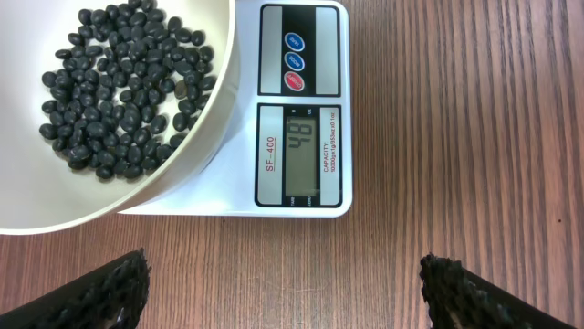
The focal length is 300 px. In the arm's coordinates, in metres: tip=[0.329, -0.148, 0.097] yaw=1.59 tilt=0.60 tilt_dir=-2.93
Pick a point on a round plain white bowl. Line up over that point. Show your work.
Round plain white bowl: pixel (53, 197)
Going straight down, the gripper lands at: (312, 236)
Gap right in the image ≈ -0.137 m
Gap up in the image ≈ 0.024 m
Image right, in the arm's axes = (cos(yaw), sin(yaw)) = (cos(1.59), sin(1.59)) = (-0.019, 1.000)
Image up, in the arm's axes = (-sin(yaw), cos(yaw)) = (-1.000, -0.019)
Move = gap right · image right + gap up · image up = -0.137 · (-0.019, 1.000) + 0.024 · (-1.000, -0.019) = (-0.021, -0.137) m
Goal = tip + move = (0.329, -0.148) + (-0.021, -0.137) = (0.308, -0.285) m
Distance to move = √((-0.021)² + (-0.137)²) = 0.139 m
Already lined up (within 0.02 m)? 0.139 ≥ 0.02, so no
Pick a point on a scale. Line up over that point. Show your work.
Scale: pixel (276, 174)
Going straight down, the gripper lands at: (312, 236)
Gap right in the image ≈ -0.022 m
Gap up in the image ≈ 0.040 m
Image right, in the arm's axes = (cos(yaw), sin(yaw)) = (cos(1.59), sin(1.59)) = (-0.019, 1.000)
Image up, in the arm's axes = (-sin(yaw), cos(yaw)) = (-1.000, -0.019)
Move = gap right · image right + gap up · image up = -0.022 · (-0.019, 1.000) + 0.040 · (-1.000, -0.019) = (-0.040, -0.023) m
Goal = tip + move = (0.329, -0.148) + (-0.040, -0.023) = (0.289, -0.171) m
Distance to move = √((-0.040)² + (-0.023)²) = 0.046 m
Already lined up (within 0.02 m)? 0.046 ≥ 0.02, so no
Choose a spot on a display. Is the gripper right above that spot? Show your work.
Display: pixel (301, 126)
Going straight down, the gripper lands at: (312, 236)
Gap right in the image ≈ -0.007 m
Gap up in the image ≈ 0.072 m
Image right, in the arm's axes = (cos(yaw), sin(yaw)) = (cos(1.59), sin(1.59)) = (-0.019, 1.000)
Image up, in the arm's axes = (-sin(yaw), cos(yaw)) = (-1.000, -0.019)
Move = gap right · image right + gap up · image up = -0.007 · (-0.019, 1.000) + 0.072 · (-1.000, -0.019) = (-0.072, -0.008) m
Goal = tip + move = (0.329, -0.148) + (-0.072, -0.008) = (0.257, -0.156) m
Distance to move = √((-0.072)² + (-0.008)²) = 0.072 m
Lined up (within 0.02 m)? 0.072 ≥ 0.02, so no
